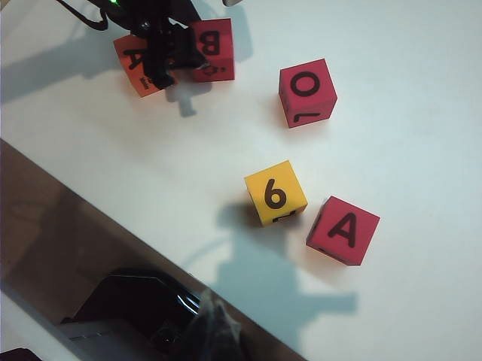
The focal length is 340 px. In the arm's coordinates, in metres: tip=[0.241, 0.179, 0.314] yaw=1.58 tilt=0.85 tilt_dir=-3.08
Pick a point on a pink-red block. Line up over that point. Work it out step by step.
Pink-red block: at (342, 232)
Where the gripper would land: (256, 292)
Offset right in the picture ≈ 0.085 m
Offset up in the picture ≈ 0.057 m
Picture right, in the arm's axes = (cos(yaw), sin(yaw)) = (cos(1.58), sin(1.58)) = (-0.009, 1.000)
Picture up, in the arm's axes = (-sin(yaw), cos(yaw)) = (-1.000, -0.009)
Move = offset right × picture right + offset up × picture up = 0.085 × (-0.009, 1.000) + 0.057 × (-1.000, -0.009) = (-0.058, 0.084) m
New position = tip + move = (0.241, 0.179) + (-0.058, 0.084) = (0.183, 0.263) m
Length of the move = √((-0.058)² + 0.084²) = 0.102 m
Lined up before moving (within 0.02 m)? 0.102 ≥ 0.02, so no
